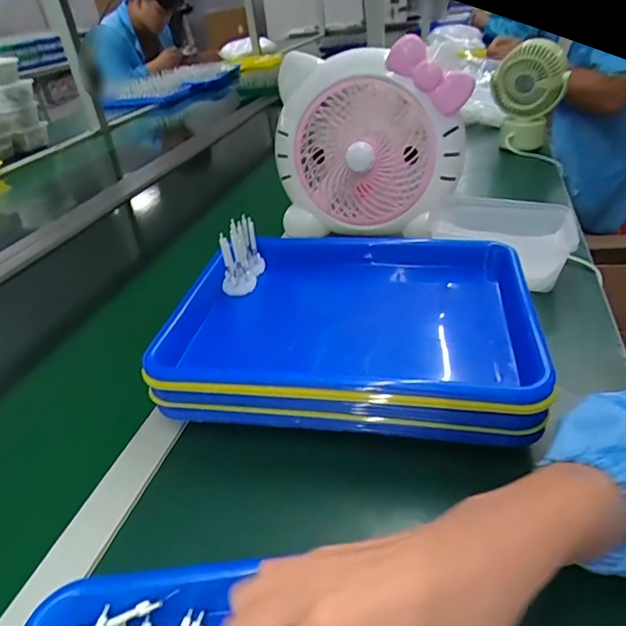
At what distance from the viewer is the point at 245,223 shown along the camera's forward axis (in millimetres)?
534

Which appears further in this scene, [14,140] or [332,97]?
[14,140]

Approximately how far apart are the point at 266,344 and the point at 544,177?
59.0 cm

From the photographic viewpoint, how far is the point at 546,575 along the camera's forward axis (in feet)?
0.74

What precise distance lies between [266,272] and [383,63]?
26.4cm

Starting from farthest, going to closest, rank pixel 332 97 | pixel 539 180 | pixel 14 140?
1. pixel 14 140
2. pixel 539 180
3. pixel 332 97

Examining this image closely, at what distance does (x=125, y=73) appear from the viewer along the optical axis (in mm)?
1656

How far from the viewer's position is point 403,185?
0.63 meters

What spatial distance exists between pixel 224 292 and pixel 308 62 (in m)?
0.30

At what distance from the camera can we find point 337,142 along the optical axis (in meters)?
0.65

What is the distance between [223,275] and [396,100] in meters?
0.29

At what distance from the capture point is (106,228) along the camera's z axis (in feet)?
4.76

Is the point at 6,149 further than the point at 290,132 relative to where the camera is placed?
Yes

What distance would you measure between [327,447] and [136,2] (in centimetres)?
171.2

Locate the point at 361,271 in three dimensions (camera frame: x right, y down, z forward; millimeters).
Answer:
(54, -46, 559)

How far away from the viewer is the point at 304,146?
0.68 metres

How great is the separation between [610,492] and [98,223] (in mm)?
1445

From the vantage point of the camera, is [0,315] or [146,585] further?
[0,315]

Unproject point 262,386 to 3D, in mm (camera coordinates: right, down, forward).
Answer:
(-40, 58, 394)

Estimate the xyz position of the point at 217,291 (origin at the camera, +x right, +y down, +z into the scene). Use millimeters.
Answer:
(-101, -23, 533)

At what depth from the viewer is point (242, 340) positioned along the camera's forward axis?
523 mm

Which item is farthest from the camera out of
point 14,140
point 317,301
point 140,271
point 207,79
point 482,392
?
point 140,271

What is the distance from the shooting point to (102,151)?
1.34 metres
